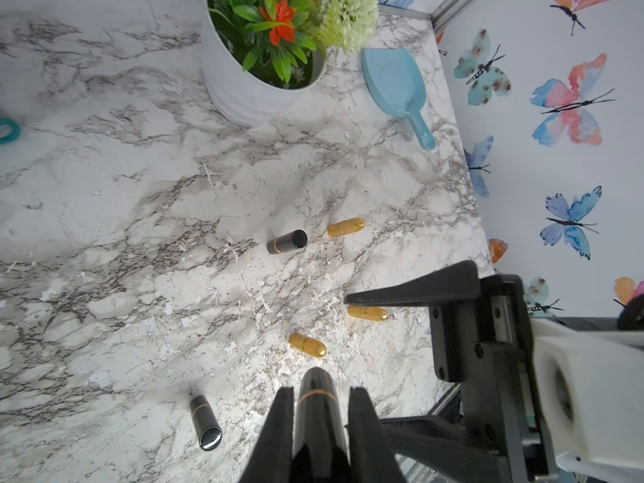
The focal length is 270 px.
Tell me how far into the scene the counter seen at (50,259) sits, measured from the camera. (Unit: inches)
The depth is 9.7 inches.
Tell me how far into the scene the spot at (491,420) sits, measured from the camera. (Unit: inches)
The depth is 5.6 inches.
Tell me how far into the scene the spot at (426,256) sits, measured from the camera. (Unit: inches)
The depth is 21.4 inches.
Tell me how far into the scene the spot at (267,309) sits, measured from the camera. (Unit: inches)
The depth is 14.0 inches.
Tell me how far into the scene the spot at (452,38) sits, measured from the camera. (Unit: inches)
The depth is 26.6 inches.
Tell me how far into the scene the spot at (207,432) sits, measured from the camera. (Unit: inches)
The depth is 9.5 inches.
